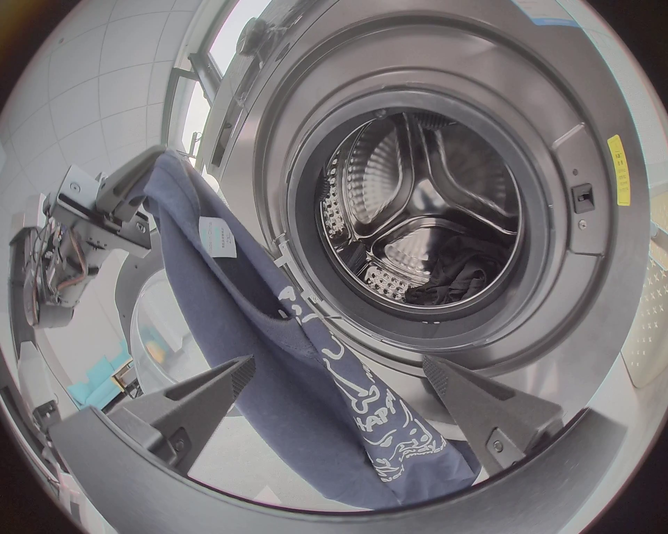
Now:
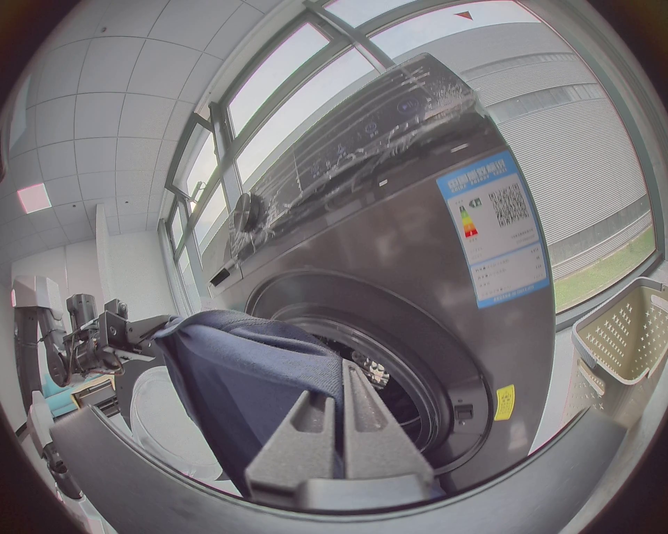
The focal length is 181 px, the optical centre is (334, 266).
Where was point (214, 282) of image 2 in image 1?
[216, 160]
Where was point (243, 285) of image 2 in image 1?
[249, 124]
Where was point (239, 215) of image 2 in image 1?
[242, 40]
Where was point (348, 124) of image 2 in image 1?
out of view
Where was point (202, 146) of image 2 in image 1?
[191, 97]
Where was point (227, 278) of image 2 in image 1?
[230, 138]
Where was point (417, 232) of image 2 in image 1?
out of view
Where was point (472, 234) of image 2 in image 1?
out of view
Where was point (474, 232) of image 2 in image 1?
out of view
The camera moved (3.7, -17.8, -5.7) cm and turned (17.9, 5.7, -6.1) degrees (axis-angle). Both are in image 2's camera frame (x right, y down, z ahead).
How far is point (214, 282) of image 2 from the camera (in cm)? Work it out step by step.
Match in image 1: (216, 160)
Lens distortion: too large to triangulate
Estimated depth: about 37.2 cm
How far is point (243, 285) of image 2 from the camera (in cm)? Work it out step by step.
Match in image 1: (249, 124)
Lens distortion: too large to triangulate
Estimated depth: about 30.0 cm
